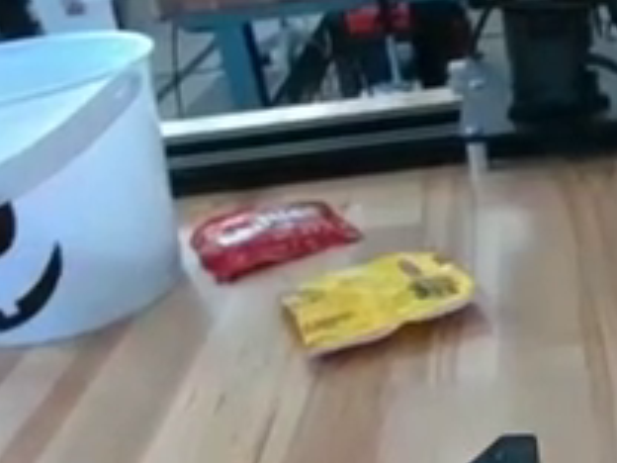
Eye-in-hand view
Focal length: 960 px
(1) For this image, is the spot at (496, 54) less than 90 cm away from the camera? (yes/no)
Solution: yes
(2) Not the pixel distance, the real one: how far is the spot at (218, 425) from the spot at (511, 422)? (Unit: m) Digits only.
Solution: 0.117
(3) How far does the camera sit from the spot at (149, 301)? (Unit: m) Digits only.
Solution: 0.512
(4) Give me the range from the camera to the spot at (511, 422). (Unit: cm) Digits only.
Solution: 34.4
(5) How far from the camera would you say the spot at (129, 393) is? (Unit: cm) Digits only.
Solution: 43.2
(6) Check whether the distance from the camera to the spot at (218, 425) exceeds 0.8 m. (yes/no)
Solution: no
